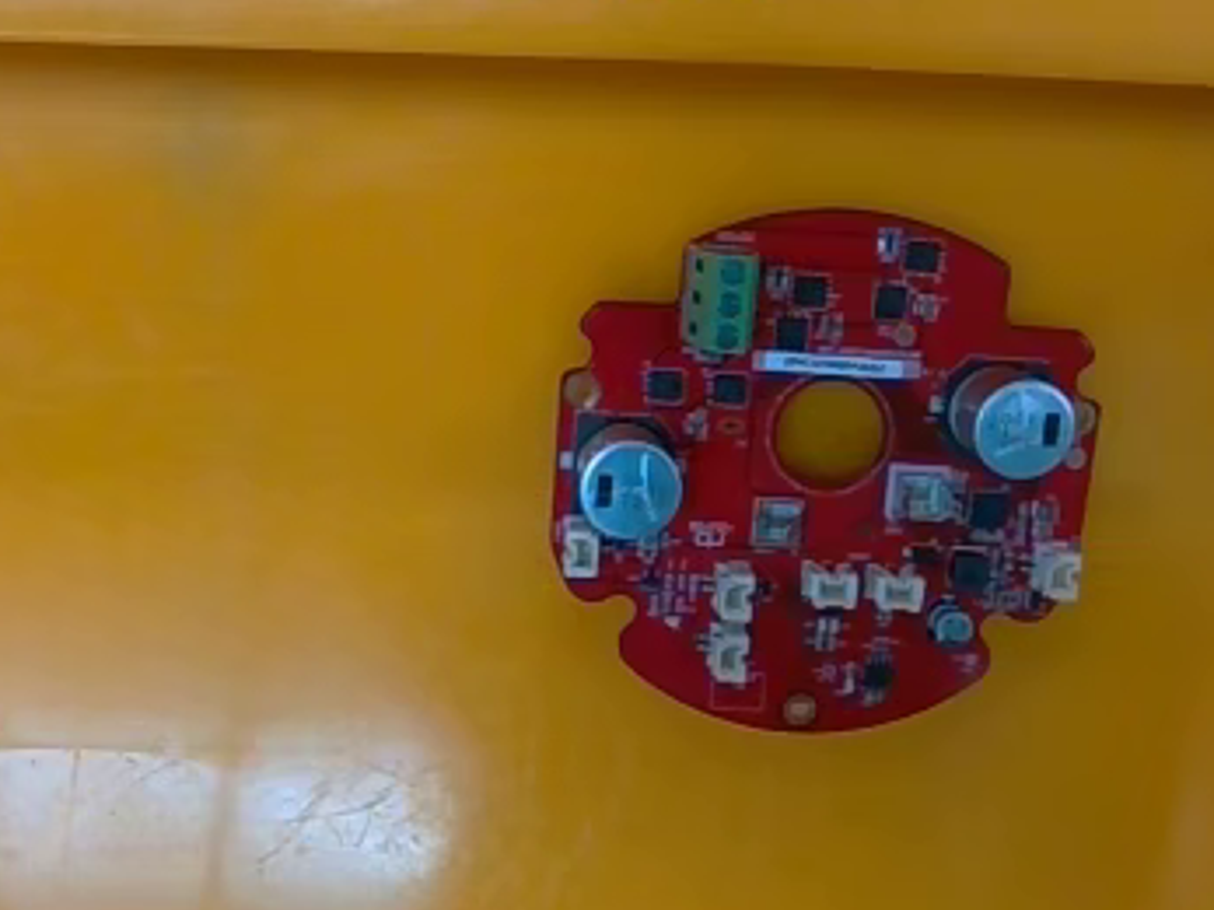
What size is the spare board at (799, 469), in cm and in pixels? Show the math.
Real size ≈ 9.1 cm
Edges: (557, 454), (1088, 487)
Size in the image = √((1088 - 557)² + (487 - 454)²) = 532 px
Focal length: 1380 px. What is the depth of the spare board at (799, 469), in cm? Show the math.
Distance from the camera = focal length · real size / size in the image = 1380 · 9.1 / 532 = 23.6 cm
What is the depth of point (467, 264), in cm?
22.7
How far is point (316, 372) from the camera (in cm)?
23.4
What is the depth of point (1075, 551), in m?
0.235
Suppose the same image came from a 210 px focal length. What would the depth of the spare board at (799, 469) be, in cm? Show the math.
Distance from the camera = focal length · real size / size in the image = 210 · 9.1 / 532 = 3.6 cm
